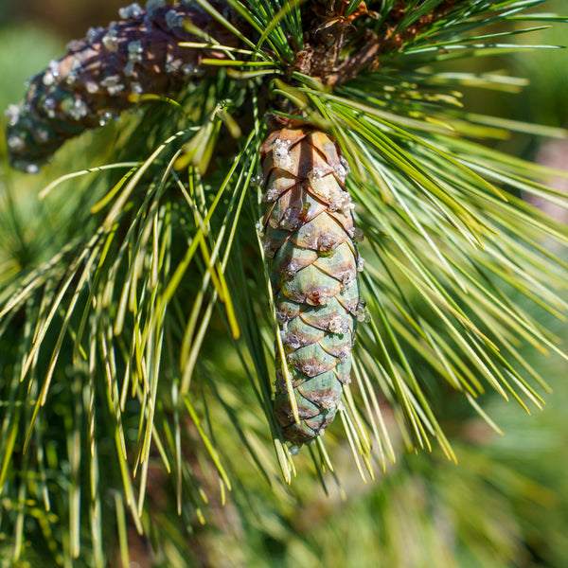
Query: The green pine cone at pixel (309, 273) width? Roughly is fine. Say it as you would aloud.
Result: three centimetres
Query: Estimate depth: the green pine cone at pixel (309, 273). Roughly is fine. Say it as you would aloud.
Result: twenty-six centimetres
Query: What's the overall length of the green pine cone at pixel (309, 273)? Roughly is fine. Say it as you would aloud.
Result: ten centimetres
